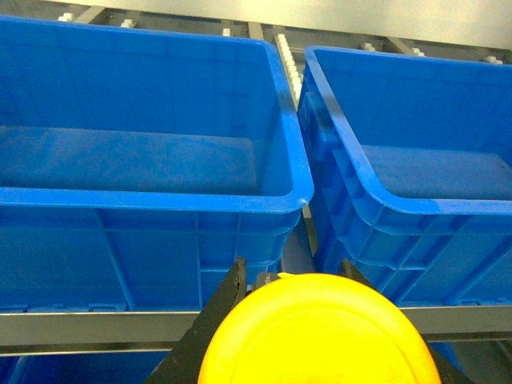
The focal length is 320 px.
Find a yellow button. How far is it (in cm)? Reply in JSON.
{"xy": [320, 337], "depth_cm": 6.7}
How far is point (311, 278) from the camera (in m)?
0.088
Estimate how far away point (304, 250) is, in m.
0.373
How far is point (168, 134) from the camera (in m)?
0.520
